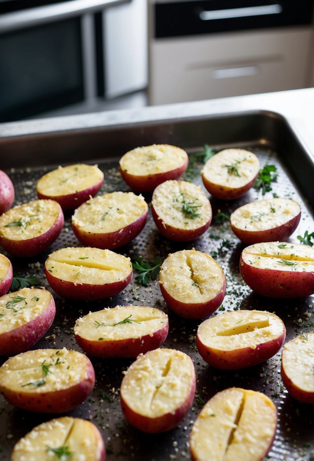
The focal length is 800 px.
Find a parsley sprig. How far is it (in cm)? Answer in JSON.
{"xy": [146, 269], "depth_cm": 66.2}
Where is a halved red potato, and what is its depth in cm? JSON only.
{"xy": [122, 331], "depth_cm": 57.5}
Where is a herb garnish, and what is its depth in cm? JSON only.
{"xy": [266, 179], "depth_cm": 74.8}
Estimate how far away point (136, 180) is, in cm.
72.8
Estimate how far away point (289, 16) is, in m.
1.09
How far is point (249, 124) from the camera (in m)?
0.81
